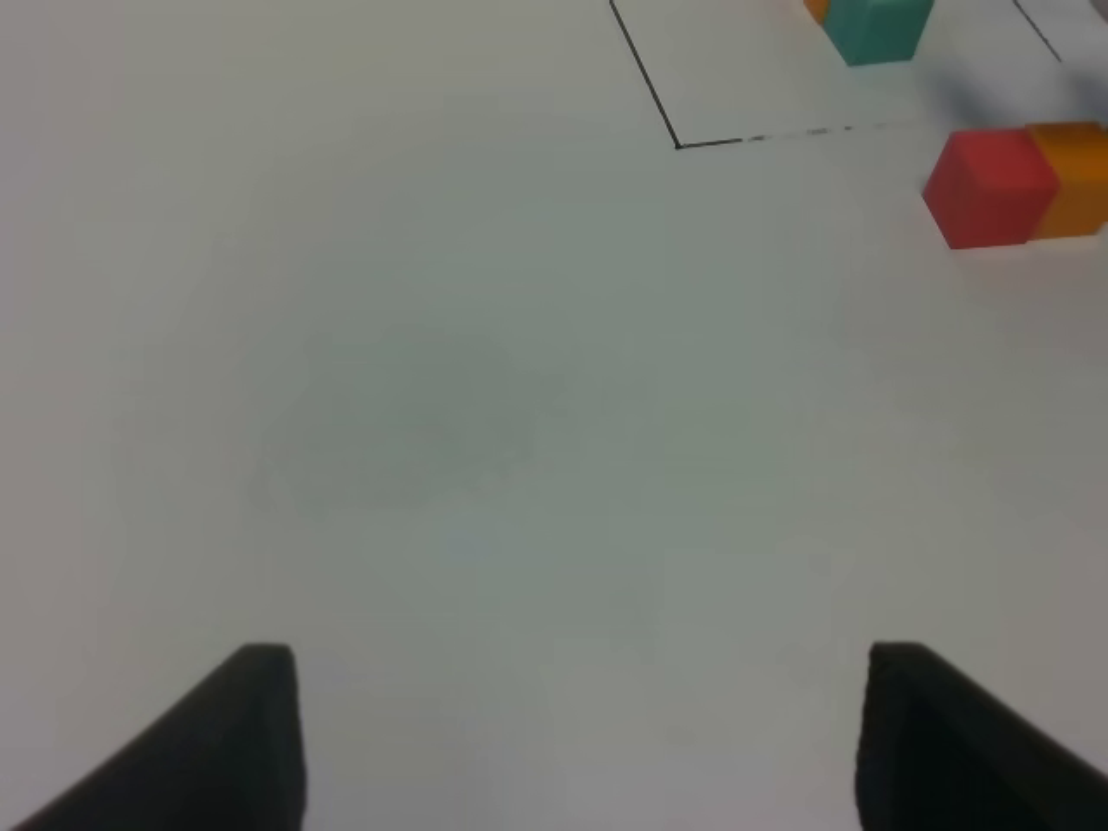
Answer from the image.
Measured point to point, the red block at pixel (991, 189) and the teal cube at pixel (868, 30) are 14.0 cm apart.
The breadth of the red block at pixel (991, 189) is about 6.1 cm.
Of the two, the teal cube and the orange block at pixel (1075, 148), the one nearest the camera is the orange block.
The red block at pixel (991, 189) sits 46.8 cm from the camera.
